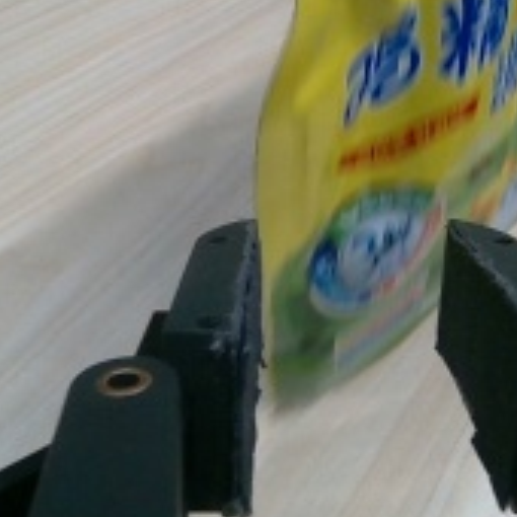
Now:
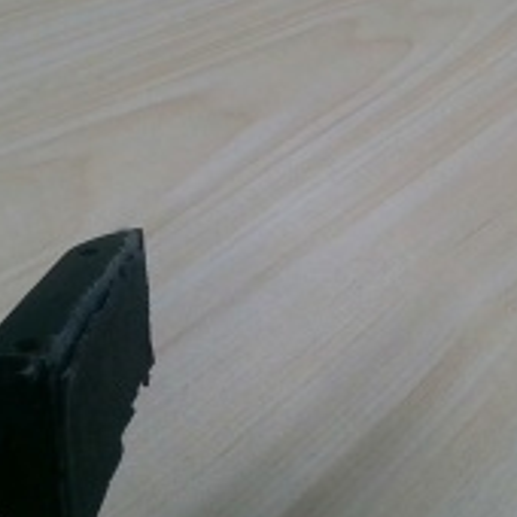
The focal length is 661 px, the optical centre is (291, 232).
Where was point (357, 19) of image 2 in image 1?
[156, 143]
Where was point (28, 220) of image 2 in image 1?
out of view
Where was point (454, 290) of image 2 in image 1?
hidden
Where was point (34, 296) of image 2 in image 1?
on the gripper
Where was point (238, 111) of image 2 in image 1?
[48, 260]
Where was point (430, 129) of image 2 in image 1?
hidden
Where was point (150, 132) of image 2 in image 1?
out of view
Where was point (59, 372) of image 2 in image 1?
on the gripper
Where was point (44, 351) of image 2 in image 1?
on the gripper
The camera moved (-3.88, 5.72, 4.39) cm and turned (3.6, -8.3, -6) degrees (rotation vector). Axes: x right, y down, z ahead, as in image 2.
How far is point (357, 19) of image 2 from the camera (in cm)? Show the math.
Same point in image 1: (156, 143)
Lens distortion: small
With the camera's turn undone = (156, 143) rotated by (-3.6, 8.3, 6) degrees = (262, 178)
Shift in y = 178 − 19 = 159 px
Pixels from centre = 178 − 232 = -54 px
Depth = (focal length × move down − pixels from centre × move ahead) / shift = (661 × 5.72 − (-54) × 4.39) / 159 = (3780.92 − (-237.06)) / 159 = 4017.98 / 159 = 25.3 cm
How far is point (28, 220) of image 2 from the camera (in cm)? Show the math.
Same point in image 1: out of view, so can't triangulate
Estimated depth ≈ 17.2 cm
